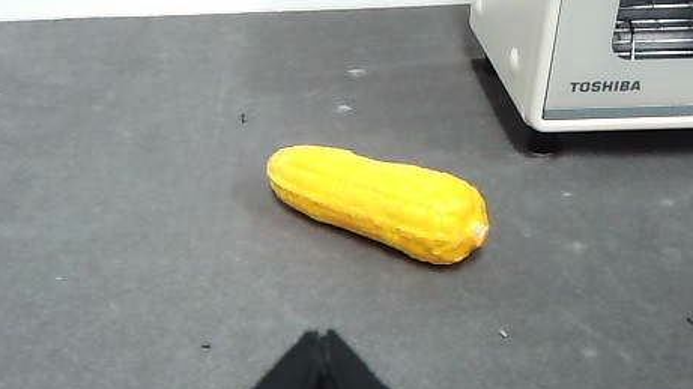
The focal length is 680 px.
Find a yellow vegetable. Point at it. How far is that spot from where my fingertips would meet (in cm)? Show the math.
Where the fingertips would meet: pixel (325, 379), depth ~ 12.3 cm
Yellow vegetable: pixel (378, 202), depth ~ 34.3 cm
Forward = object depth - fingertip depth = 34.3 - 12.3 = 22.0 cm
Right of the fingertips ~ 2.8 cm
Down from the fingertips ~ -3.7 cm
Total distance = sqrt(forward**2 + right**2 + down**2) = sqrt(22.0**2 + 2.8**2 + (-3.7)**2) = 22.5 cm
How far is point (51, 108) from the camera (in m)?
0.536
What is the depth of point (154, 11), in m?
0.742
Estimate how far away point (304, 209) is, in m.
0.378
